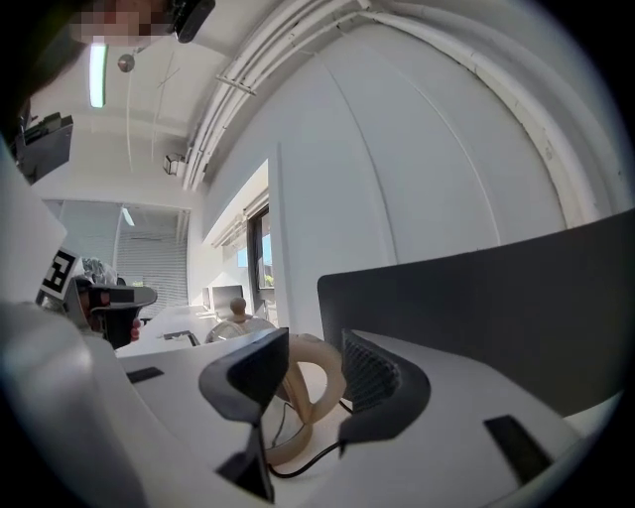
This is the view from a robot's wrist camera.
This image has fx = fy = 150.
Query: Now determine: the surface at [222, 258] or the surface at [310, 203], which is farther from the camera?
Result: the surface at [222, 258]
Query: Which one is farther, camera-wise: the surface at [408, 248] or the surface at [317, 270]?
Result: the surface at [317, 270]
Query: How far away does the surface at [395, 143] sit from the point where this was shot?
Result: about 38.0 centimeters
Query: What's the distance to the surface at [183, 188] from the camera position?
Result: about 200.5 centimeters
